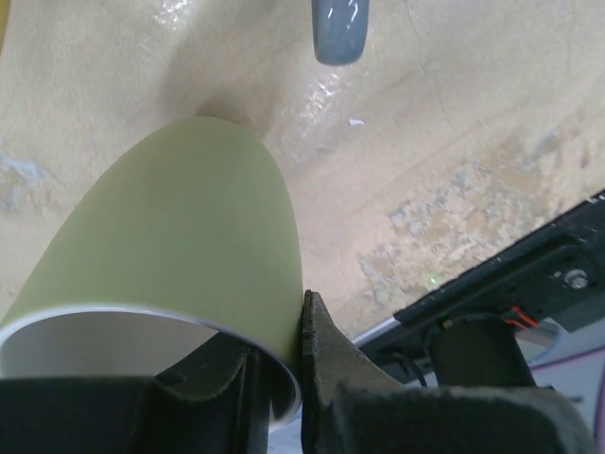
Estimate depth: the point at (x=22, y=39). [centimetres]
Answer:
About 17.0 centimetres
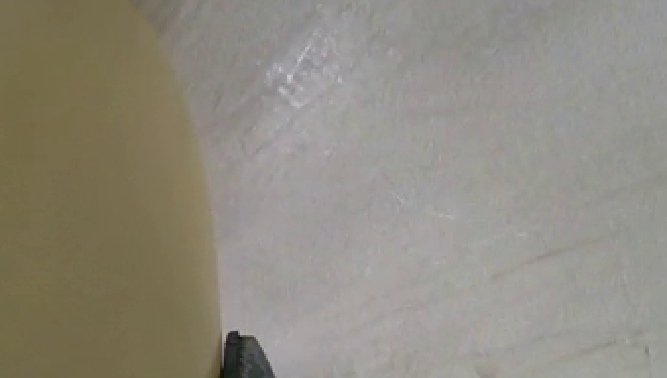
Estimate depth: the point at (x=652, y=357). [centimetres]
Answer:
About 27.3 centimetres
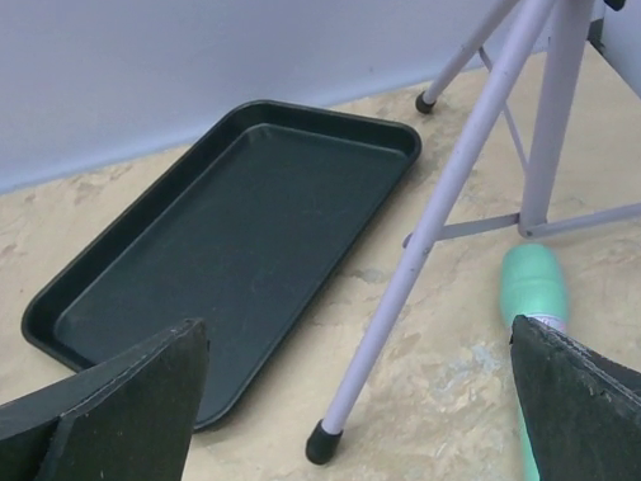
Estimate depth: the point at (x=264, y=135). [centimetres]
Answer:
About 62.3 centimetres
